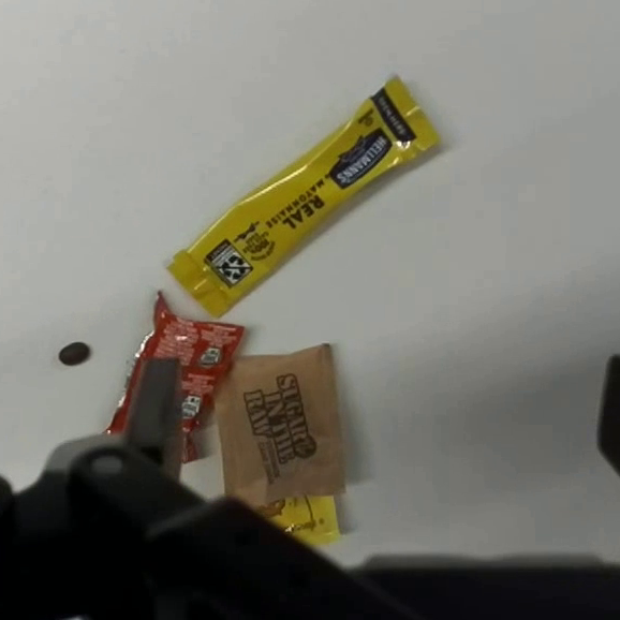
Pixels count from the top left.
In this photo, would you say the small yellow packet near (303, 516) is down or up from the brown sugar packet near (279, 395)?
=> down
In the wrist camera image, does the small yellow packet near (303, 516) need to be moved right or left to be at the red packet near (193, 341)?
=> left
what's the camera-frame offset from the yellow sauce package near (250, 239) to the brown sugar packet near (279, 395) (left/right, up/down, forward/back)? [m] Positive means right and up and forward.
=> (+0.011, -0.060, +0.017)
